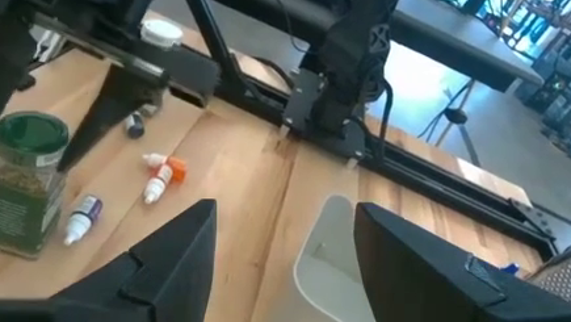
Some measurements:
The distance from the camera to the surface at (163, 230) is 8.4 centimeters.
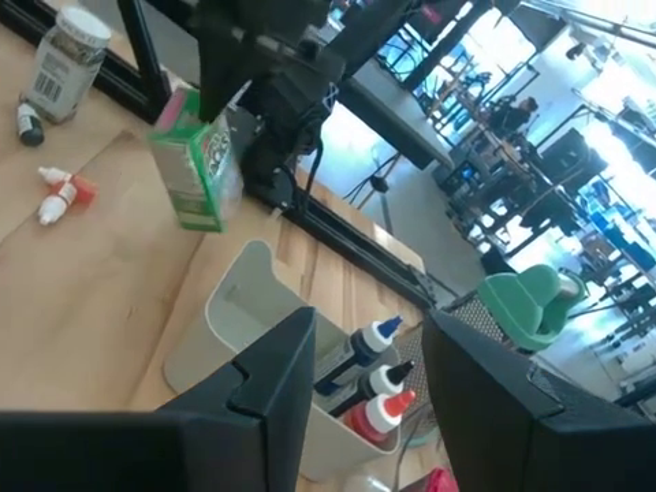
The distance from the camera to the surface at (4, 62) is 47.5 centimeters.
